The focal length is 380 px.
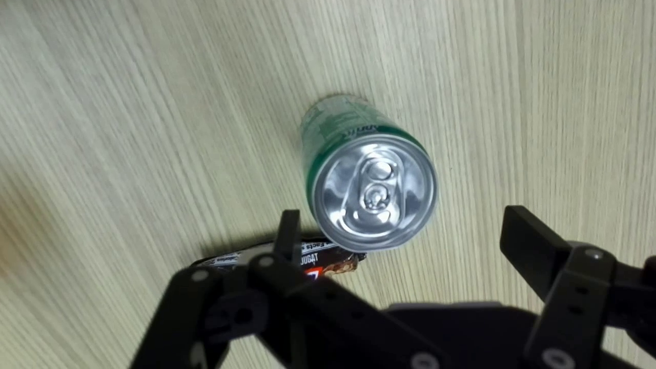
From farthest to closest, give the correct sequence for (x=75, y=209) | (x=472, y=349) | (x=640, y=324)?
1. (x=75, y=209)
2. (x=640, y=324)
3. (x=472, y=349)

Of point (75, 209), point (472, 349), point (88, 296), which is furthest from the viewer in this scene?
point (88, 296)

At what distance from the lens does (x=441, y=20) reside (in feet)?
0.762

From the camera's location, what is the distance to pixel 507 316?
0.309 ft

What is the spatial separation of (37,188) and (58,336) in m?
0.125

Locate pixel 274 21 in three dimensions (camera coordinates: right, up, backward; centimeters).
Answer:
(-3.3, 9.6, -22.1)

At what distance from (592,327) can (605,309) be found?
1.0 centimetres

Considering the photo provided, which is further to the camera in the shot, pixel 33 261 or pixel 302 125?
pixel 33 261

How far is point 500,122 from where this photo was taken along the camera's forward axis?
0.264 metres

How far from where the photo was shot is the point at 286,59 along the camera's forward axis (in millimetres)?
230

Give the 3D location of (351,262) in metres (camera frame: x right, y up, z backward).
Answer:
(0.015, -0.055, -0.267)

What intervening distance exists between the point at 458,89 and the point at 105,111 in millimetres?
224

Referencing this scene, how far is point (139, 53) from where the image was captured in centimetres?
21.9

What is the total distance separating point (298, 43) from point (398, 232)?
134 millimetres

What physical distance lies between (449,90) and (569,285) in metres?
0.179

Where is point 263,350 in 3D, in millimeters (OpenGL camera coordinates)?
(-57, -141, -321)

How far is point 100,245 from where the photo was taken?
0.865 ft

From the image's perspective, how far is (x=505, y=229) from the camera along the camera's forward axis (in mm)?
160

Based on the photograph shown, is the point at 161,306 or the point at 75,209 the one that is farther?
the point at 75,209

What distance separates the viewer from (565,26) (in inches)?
9.59

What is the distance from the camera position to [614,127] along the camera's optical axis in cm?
27.8

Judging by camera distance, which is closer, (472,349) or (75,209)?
(472,349)
